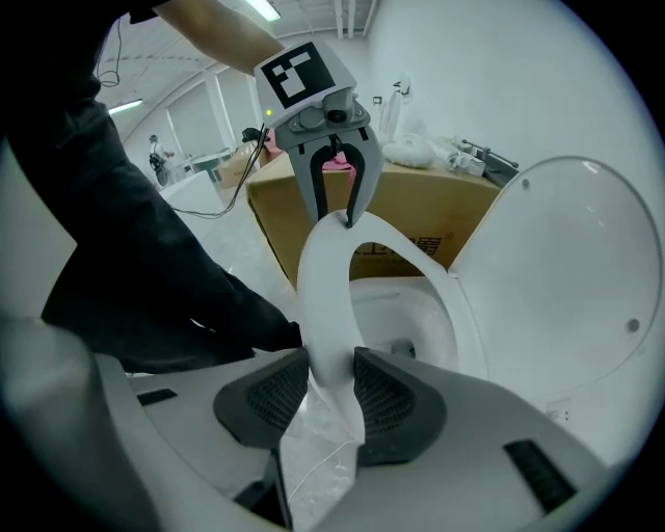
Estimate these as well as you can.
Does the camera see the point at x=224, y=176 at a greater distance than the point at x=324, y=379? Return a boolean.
true
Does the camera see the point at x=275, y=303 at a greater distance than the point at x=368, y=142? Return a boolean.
true
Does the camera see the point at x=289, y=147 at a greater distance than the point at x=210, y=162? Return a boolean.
false
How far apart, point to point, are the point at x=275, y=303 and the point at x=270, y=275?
approximately 20.7 centimetres
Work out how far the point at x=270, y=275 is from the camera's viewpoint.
approximately 93.6 centimetres
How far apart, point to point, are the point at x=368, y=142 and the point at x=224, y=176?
approximately 304.4 centimetres
